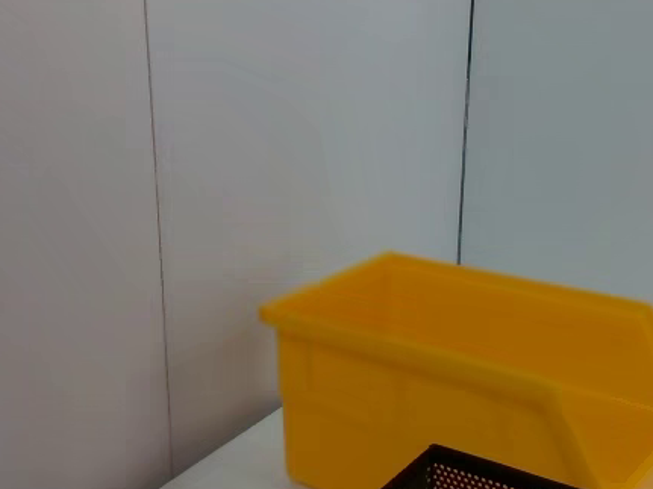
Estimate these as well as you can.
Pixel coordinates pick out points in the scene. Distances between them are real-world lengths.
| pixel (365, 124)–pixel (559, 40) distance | 0.200 m |
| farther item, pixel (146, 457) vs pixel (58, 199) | pixel (146, 457) |
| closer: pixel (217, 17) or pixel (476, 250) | pixel (217, 17) |
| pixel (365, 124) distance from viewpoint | 0.726 m |
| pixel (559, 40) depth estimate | 0.800 m |
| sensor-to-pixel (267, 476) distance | 0.584 m |
